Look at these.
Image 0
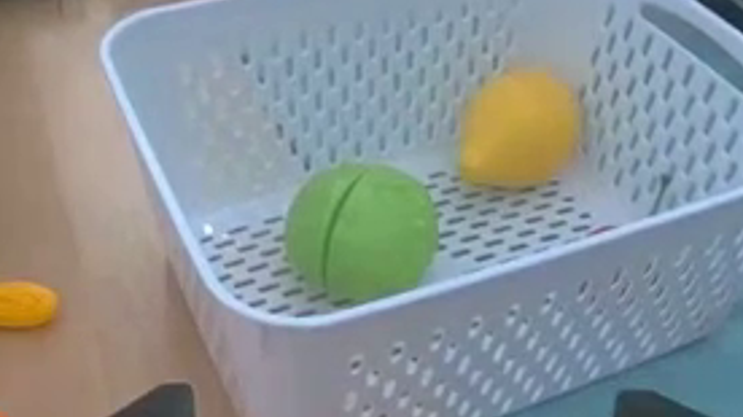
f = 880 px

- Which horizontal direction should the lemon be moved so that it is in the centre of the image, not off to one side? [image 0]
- Left
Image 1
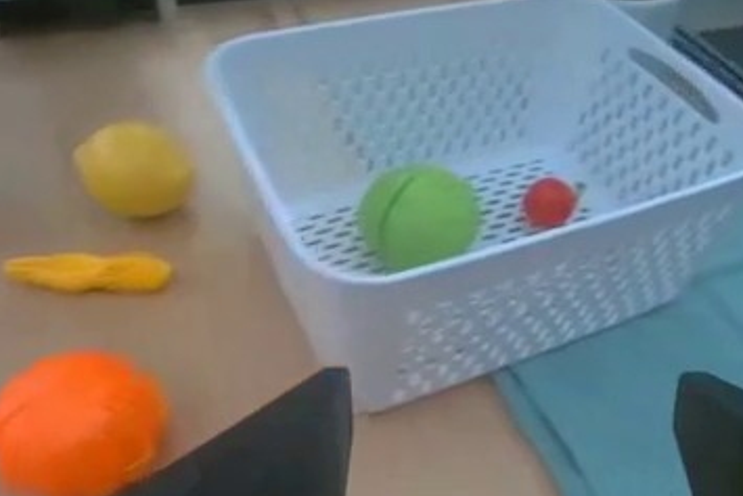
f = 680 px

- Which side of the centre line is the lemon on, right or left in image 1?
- Left
